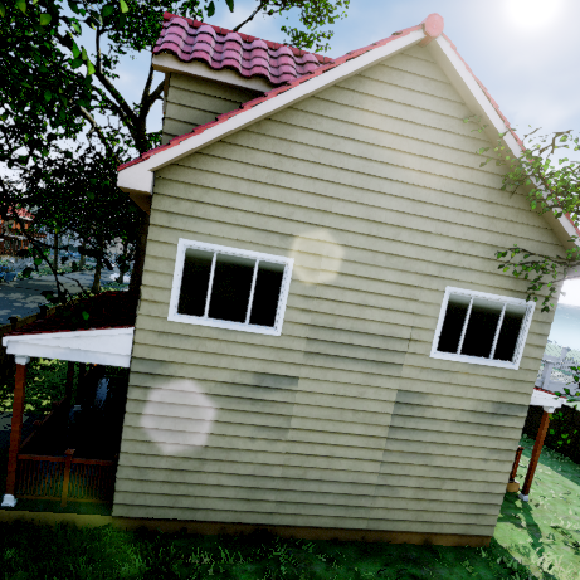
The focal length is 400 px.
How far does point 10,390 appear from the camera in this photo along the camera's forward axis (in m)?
12.2

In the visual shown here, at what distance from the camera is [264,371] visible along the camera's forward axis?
720 centimetres

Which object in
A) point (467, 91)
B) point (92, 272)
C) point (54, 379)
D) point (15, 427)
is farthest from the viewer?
point (92, 272)

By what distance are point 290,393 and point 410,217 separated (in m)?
3.88

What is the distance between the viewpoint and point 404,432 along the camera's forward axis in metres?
8.00

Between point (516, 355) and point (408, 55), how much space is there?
5.96 meters

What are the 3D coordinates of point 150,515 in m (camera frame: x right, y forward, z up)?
(-2.58, 6.90, -4.16)

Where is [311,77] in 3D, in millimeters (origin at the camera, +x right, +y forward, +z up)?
(299, 6706, 3304)

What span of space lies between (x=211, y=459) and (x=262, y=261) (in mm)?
3758

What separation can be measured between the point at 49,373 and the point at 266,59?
494 inches

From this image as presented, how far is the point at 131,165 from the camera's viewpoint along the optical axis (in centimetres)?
614

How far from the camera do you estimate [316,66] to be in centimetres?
795

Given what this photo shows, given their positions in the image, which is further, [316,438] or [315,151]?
[316,438]

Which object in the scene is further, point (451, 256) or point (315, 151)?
point (451, 256)

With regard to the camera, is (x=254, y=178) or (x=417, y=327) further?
(x=417, y=327)

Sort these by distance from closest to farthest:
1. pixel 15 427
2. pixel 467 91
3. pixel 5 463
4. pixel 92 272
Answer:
pixel 15 427, pixel 467 91, pixel 5 463, pixel 92 272

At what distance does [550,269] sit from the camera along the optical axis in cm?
843

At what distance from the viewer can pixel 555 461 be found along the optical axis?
50.2 ft

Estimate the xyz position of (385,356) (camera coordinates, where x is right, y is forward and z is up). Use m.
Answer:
(1.79, 7.75, -1.29)

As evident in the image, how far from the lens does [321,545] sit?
7625mm

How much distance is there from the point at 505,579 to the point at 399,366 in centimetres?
471

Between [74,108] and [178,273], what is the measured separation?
2.91 meters

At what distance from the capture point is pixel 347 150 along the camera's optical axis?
23.7ft
